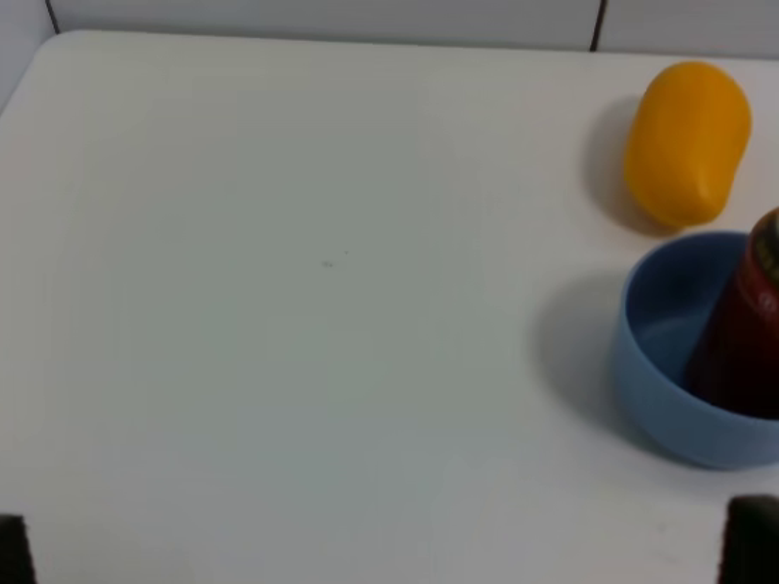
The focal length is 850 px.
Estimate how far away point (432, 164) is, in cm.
54.5
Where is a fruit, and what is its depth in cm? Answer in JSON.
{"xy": [686, 140], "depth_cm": 47.5}
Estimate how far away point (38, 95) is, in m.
0.591
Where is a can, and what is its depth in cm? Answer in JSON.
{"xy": [744, 330], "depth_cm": 36.6}
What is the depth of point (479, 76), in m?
0.600
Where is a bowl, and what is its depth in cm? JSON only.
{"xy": [661, 401], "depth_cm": 38.5}
